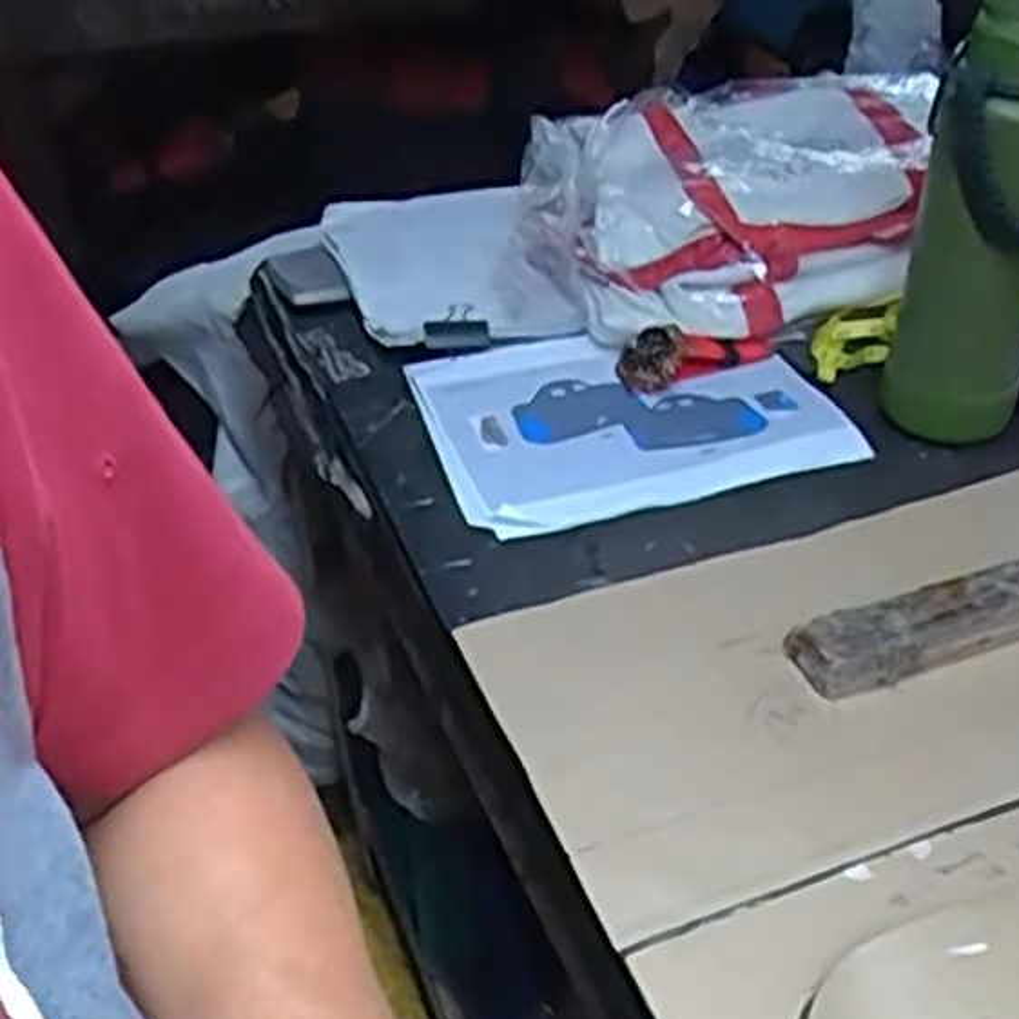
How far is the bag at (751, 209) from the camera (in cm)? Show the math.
Opposite edges: (516, 236), (920, 198)
Physical size ~ 34.6 cm
Apparent size = sqrt((920 - 516)**2 + (236 - 198)**2) = 406 px
Focal length ~ 1240 px
Depth = focal length * physical size / apparent size = 1240 * 34.6 / 406 = 105.7 cm
